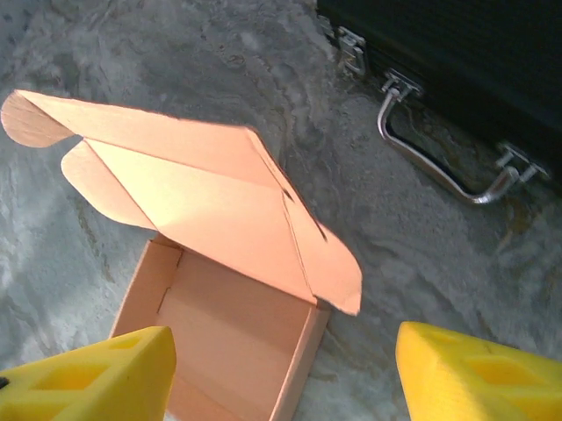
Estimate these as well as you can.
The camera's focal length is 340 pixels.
**Question:** If I'm looking through this camera, how far away is the spot at pixel (378, 266)?
A) 0.10 m
B) 0.16 m
C) 0.25 m
**Answer:** C

**Question:** Estimate the real-world distance between the lid located at (203, 188) and the spot at pixel (313, 400).
A) 0.64 m
B) 1.24 m
C) 0.17 m
D) 0.33 m
**Answer:** C

**Question:** Camera-to-lid located at (203, 188) range?
A) 0.07 m
B) 0.11 m
C) 0.18 m
**Answer:** C

**Question:** If I'm looking through this camera, how far away is the spot at pixel (20, 275)?
A) 0.72 m
B) 0.39 m
**Answer:** B

**Question:** For the spot at pixel (313, 400) and the spot at pixel (67, 288), whose distance to the camera is larger?
A) the spot at pixel (67, 288)
B) the spot at pixel (313, 400)
**Answer:** A

**Question:** Depth check: which is nearer the camera, the spot at pixel (381, 156) or the spot at pixel (501, 126)?
A) the spot at pixel (381, 156)
B) the spot at pixel (501, 126)
**Answer:** B

**Question:** Where along the depth axis is the spot at pixel (188, 260), counting from the camera?
A) 0.31 m
B) 0.59 m
**Answer:** A

